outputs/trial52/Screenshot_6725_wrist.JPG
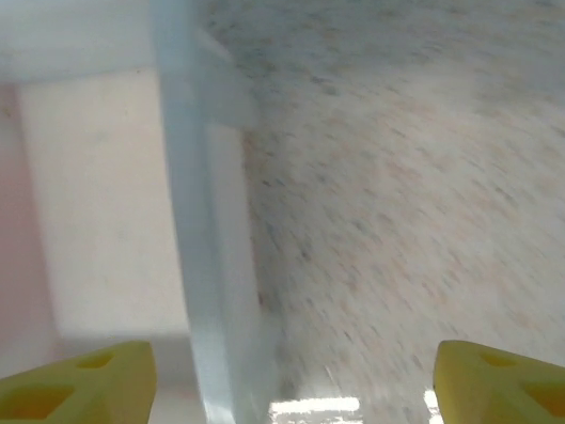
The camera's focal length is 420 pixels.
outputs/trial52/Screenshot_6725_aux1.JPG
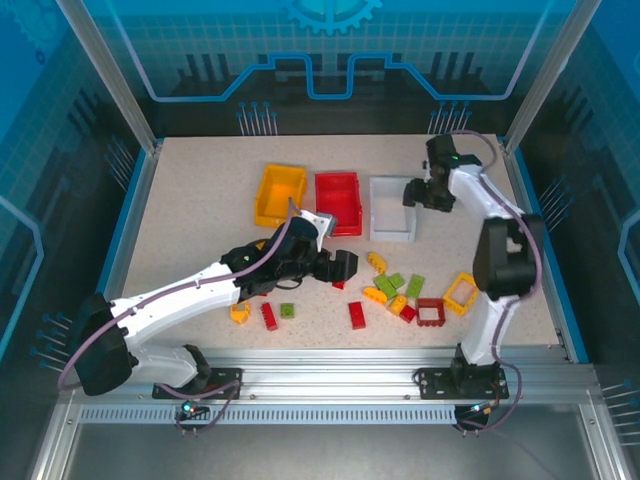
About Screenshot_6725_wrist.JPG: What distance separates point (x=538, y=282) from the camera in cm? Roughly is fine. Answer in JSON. {"value_cm": 17}
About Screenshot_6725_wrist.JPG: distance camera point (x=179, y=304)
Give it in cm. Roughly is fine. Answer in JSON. {"value_cm": 19}
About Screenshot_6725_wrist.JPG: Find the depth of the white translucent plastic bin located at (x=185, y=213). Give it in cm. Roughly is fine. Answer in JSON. {"value_cm": 10}
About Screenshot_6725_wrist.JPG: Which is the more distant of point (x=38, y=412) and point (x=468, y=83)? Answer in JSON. {"value": "point (x=468, y=83)"}
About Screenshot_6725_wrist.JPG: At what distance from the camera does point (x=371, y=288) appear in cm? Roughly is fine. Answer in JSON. {"value_cm": 18}
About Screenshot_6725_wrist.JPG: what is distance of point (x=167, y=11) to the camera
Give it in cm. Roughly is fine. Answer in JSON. {"value_cm": 9}
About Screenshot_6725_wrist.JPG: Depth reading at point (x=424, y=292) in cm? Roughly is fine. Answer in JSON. {"value_cm": 17}
